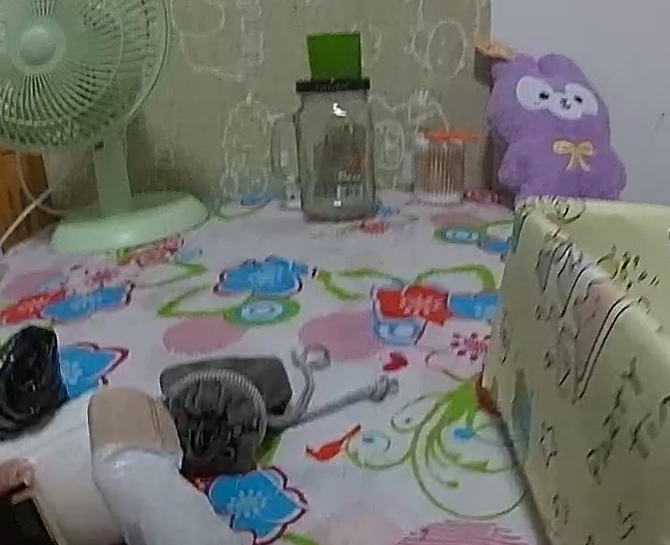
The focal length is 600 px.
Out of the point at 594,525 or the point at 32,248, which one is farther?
the point at 32,248

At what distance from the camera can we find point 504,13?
646mm

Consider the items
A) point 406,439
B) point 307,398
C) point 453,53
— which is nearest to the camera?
point 406,439

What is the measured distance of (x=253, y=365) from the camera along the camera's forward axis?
254mm

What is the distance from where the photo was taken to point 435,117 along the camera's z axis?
2.276ft

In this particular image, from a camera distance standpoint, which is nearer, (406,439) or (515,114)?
(406,439)

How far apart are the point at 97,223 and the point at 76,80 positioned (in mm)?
165

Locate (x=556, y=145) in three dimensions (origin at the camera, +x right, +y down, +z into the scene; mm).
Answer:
(219, -135, 565)

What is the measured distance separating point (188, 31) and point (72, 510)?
61.4 cm

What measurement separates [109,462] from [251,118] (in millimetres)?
569

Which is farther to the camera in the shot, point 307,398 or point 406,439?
point 307,398

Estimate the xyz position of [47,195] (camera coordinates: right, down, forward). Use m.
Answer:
(-0.370, -0.116, 0.717)

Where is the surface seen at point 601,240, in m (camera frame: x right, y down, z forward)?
(0.109, -0.018, 0.229)

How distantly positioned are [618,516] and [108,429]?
172 mm

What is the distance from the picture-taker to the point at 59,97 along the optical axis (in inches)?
18.59

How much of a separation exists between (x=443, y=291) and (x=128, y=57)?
0.330 metres

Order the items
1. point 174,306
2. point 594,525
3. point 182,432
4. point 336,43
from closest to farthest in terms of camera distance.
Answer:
point 594,525, point 182,432, point 174,306, point 336,43

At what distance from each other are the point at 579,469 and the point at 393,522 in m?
0.079

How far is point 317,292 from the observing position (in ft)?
1.363

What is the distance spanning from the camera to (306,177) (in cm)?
58.1

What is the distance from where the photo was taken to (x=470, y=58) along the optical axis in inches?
26.27

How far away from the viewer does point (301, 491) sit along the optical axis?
0.723ft

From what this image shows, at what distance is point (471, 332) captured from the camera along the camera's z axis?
34.5 centimetres
